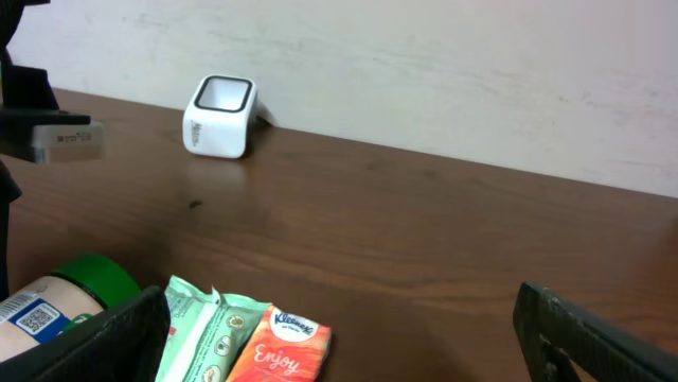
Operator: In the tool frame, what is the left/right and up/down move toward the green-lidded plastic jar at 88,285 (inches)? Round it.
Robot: 6in left; 3in down
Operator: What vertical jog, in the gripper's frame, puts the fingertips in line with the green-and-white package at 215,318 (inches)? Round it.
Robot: 4in down
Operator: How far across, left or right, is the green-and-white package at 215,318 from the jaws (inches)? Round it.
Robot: 3in left
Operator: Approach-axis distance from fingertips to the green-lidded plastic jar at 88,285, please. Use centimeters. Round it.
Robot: 10cm
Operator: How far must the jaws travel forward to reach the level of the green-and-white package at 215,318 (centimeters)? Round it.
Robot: 10cm
